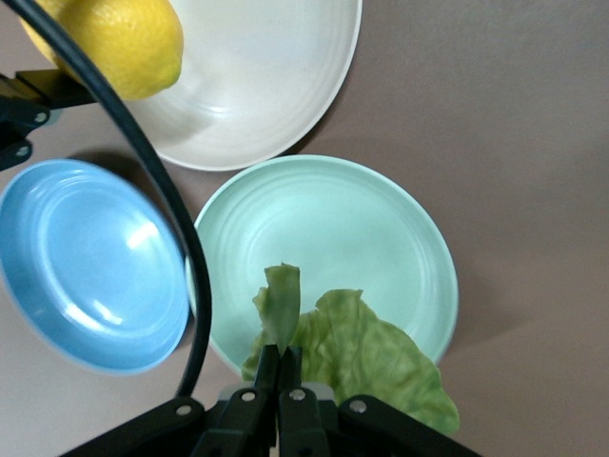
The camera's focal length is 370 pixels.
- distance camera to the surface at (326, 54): 225 millimeters
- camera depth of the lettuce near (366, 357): 153 millimeters
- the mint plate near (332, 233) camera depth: 260 millimeters
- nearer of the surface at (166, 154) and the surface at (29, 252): the surface at (166, 154)
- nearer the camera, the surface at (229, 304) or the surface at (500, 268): the surface at (500, 268)
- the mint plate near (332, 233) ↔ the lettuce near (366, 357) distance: 119 millimeters
